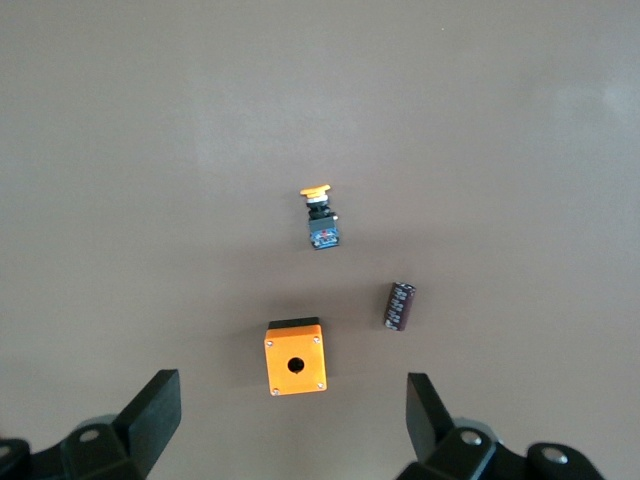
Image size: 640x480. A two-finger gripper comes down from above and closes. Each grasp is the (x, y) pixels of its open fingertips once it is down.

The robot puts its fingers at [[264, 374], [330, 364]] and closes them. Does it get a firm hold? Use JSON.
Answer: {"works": true}

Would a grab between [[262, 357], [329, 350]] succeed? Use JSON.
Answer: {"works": true}

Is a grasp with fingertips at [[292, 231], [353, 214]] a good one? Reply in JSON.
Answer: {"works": true}

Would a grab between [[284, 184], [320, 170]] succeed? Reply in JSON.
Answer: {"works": false, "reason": "misses"}

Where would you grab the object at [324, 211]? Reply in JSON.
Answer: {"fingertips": [[300, 221], [343, 211]]}

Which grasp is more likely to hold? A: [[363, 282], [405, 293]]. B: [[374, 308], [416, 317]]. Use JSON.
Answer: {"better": "B", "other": "finger_hits_object"}

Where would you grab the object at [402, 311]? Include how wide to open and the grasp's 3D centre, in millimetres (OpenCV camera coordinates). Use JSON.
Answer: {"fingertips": [[381, 300], [414, 307]], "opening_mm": 48, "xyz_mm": [105, 87, 541]}

